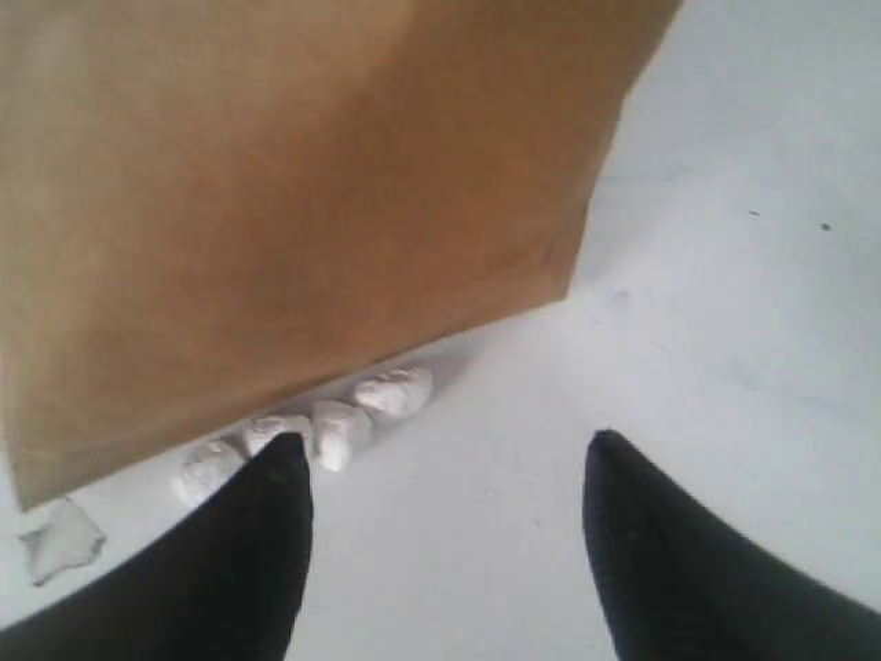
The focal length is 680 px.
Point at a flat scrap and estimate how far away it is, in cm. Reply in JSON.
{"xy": [55, 537], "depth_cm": 21.2}
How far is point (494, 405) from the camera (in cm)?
25.9
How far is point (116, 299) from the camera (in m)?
0.148
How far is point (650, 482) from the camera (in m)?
0.096
